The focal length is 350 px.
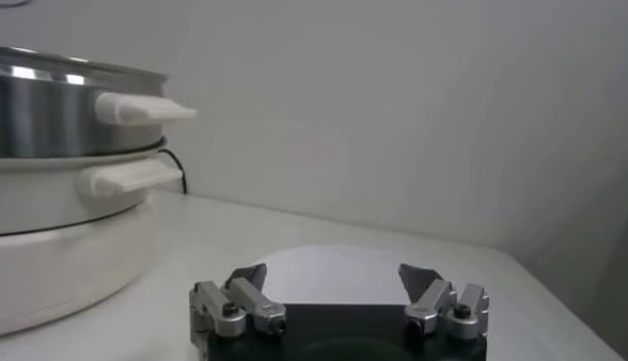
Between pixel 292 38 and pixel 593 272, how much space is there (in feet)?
2.330

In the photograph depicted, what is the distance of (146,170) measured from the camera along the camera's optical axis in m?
0.322

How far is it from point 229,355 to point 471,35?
626mm

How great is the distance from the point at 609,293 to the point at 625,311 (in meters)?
0.049

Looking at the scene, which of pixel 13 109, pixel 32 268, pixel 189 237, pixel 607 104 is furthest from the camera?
pixel 607 104

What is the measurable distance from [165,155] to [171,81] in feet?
0.464

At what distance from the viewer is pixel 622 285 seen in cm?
64.5

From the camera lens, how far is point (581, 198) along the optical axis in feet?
2.041

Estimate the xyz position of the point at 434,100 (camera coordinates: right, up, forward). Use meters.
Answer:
(0.212, 0.140, 0.615)

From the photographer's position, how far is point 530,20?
22.49 inches

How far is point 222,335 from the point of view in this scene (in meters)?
0.138

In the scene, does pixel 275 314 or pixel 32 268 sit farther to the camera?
pixel 32 268

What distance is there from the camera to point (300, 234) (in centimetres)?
58.8

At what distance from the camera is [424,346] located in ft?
0.439

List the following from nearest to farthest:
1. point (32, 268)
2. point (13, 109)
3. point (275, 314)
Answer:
point (275, 314)
point (13, 109)
point (32, 268)

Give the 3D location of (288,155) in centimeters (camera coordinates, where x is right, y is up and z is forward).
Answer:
(-4.7, 4.7, 66.3)

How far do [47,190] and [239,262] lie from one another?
242mm

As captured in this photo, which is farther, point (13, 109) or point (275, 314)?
point (13, 109)

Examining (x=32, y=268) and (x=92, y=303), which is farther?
(x=92, y=303)

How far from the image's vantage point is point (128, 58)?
667mm

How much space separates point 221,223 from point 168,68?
1.041ft

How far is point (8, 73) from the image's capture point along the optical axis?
0.759ft

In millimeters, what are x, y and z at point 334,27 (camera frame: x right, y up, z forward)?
(36, 265, 609)
